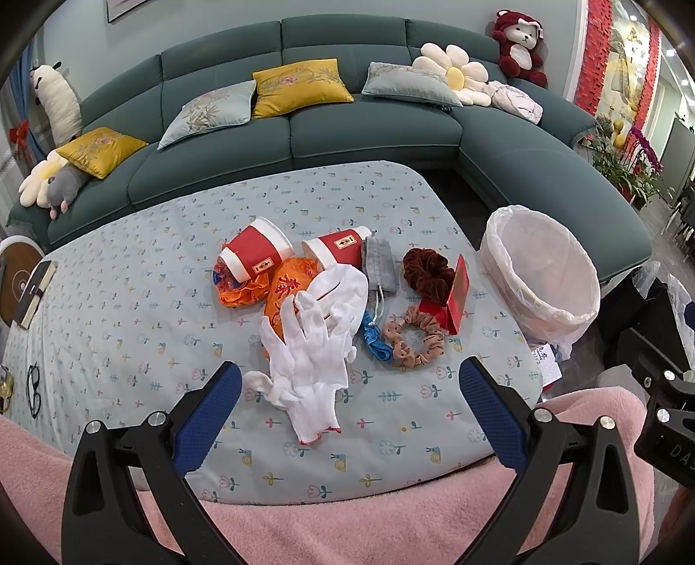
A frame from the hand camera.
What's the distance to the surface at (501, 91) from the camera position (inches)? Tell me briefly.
I'd estimate 42.2 in.
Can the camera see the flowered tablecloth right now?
yes
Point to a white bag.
(539, 278)
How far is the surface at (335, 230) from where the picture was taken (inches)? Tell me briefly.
Roughly 16.7 in from the viewpoint.
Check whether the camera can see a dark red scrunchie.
yes
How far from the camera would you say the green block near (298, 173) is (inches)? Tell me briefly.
I can't find the green block in this picture.
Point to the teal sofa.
(348, 131)
